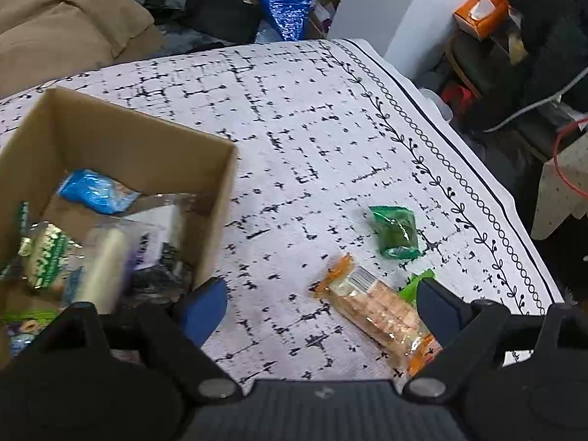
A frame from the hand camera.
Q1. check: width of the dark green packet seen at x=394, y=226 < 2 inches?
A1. yes

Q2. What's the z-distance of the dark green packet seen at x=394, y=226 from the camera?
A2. 11.7 inches

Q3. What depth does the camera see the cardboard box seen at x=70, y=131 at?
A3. 8.4 inches

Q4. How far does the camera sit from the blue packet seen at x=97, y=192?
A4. 9.0 inches

